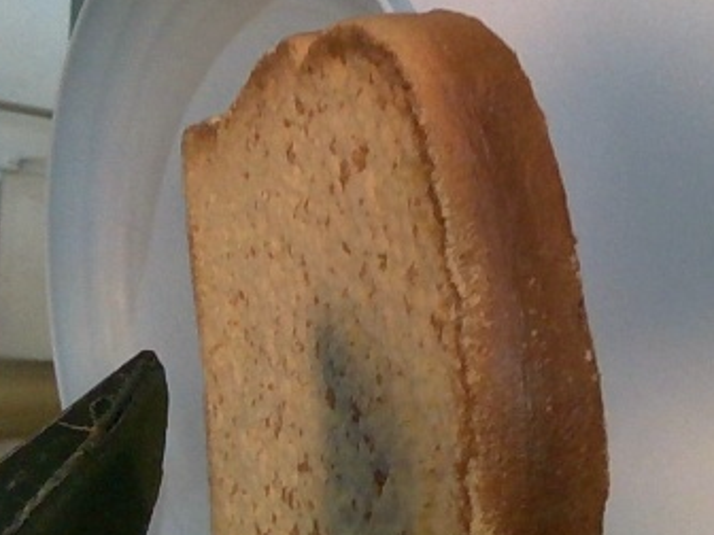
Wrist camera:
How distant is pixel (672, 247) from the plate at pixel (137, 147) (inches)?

about 12.0 inches

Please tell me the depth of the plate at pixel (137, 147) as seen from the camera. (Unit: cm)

about 27.7 centimetres

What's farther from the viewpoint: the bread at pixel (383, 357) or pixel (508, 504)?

the bread at pixel (383, 357)

